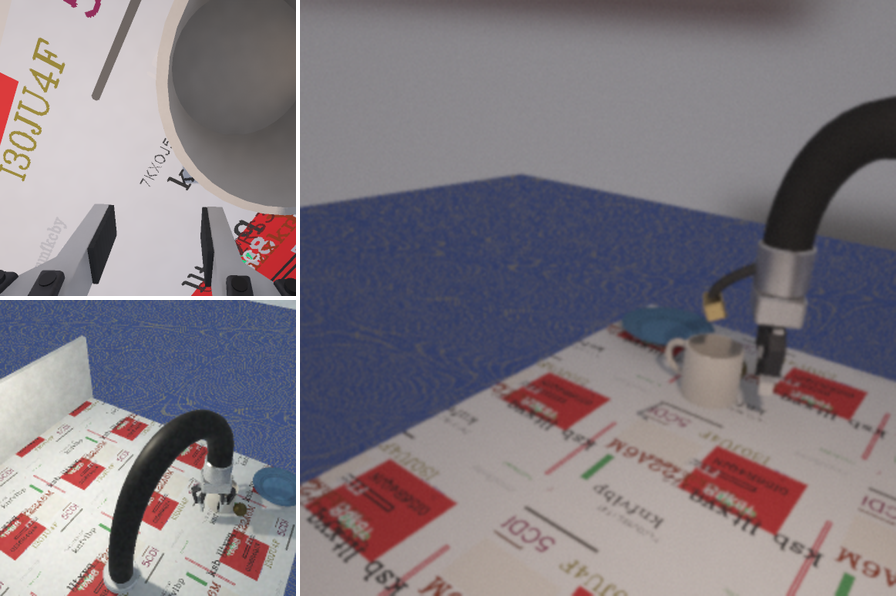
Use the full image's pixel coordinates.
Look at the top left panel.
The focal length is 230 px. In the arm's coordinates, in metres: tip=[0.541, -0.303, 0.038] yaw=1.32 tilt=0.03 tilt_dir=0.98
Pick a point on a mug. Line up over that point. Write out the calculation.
Mug: at (272, 100)
Spot straight below the gripper: (163, 171)
Error right in the image ~ 0.063 m
Error up in the image ~ 0.048 m
Image right, in the arm's axes = (cos(yaw), sin(yaw)) = (cos(1.32), sin(1.32)) = (0.248, 0.969)
Image up, in the arm's axes = (-sin(yaw), cos(yaw)) = (-0.969, 0.248)
Move = error right * image right + error up * image up = 0.063 * (0.248, 0.969) + 0.048 * (-0.969, 0.248) = (-0.031, 0.073) m
Goal = tip + move = (0.541, -0.303) + (-0.031, 0.073) = (0.510, -0.230) m
Distance to move = sqrt((-0.031)**2 + 0.073**2) = 0.079 m
Lined up before moving (within 0.02 m)? 0.079 >= 0.02, so no
